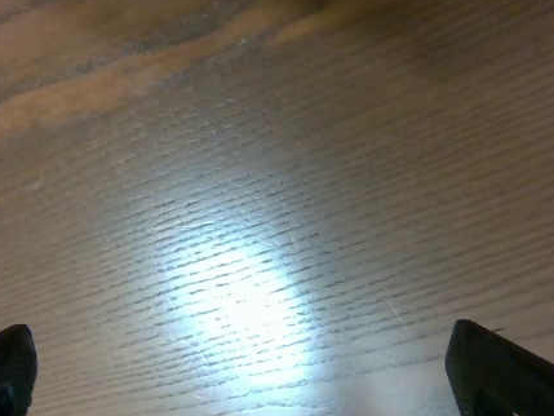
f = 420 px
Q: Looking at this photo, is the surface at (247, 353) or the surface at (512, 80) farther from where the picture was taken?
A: the surface at (247, 353)
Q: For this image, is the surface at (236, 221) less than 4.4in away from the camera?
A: no
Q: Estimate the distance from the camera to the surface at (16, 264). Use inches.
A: 7.5in
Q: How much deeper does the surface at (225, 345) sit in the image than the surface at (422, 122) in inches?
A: 1.4in
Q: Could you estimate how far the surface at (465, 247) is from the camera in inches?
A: 7.5in
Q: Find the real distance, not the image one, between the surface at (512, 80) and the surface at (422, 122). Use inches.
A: 1.4in
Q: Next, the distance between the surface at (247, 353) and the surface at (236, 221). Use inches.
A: 2.8in
